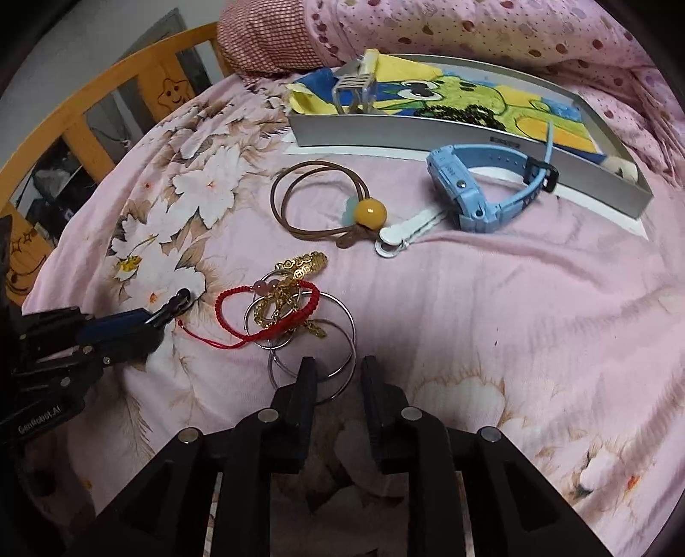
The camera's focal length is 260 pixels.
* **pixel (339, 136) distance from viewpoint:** 193 mm.
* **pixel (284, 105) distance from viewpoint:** 252 mm.
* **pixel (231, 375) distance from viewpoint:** 120 mm.
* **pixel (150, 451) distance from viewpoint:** 102 mm.
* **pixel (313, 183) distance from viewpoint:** 178 mm.
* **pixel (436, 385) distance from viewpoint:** 103 mm.
